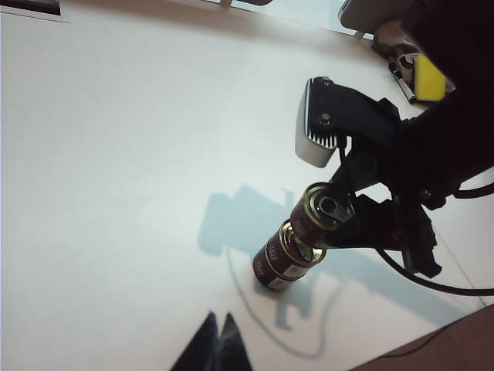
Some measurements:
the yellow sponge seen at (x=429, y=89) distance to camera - 843 millimeters
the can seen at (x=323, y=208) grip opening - 41 millimeters
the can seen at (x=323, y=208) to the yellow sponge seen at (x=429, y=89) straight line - 691 millimeters
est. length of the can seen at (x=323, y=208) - 59 millimeters
